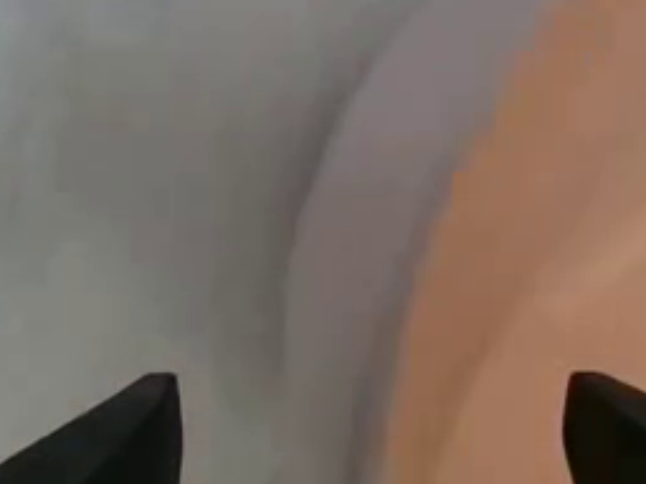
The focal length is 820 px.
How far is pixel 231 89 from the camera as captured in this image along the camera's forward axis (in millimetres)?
182

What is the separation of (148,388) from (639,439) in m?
0.057

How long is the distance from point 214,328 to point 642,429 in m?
0.122

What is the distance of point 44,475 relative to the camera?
7.4 centimetres

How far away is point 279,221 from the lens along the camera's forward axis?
194 millimetres

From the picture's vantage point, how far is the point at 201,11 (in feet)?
0.575

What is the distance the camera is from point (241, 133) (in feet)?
0.608

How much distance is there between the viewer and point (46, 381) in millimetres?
177

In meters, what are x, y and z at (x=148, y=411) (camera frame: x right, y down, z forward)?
(-0.020, 0.019, 0.091)

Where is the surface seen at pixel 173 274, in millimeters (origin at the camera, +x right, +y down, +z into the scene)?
(-34, 8, 185)

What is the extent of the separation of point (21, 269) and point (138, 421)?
0.306ft

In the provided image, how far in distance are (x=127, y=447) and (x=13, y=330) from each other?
100 mm

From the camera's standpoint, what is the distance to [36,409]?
0.583 feet

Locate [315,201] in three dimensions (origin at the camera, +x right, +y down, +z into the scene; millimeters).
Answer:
(-2, -10, 197)

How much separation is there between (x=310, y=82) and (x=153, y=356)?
0.073m

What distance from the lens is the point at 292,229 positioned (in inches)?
7.75

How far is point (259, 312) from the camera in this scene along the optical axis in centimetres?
19.7

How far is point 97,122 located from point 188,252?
35 millimetres
